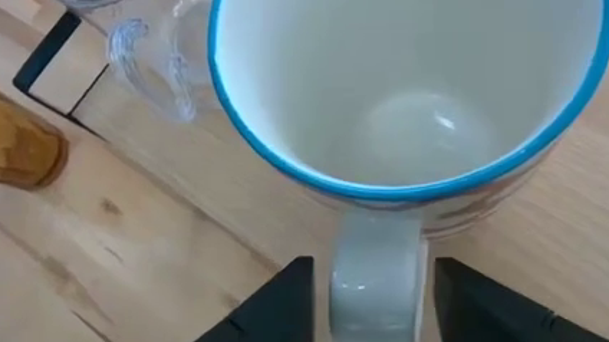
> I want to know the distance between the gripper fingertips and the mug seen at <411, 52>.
Roughly 6.2 cm.
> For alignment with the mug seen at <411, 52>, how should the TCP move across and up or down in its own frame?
0.9 cm right and 4.7 cm up.
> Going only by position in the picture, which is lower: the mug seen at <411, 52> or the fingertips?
The fingertips.
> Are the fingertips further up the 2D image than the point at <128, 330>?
Yes.
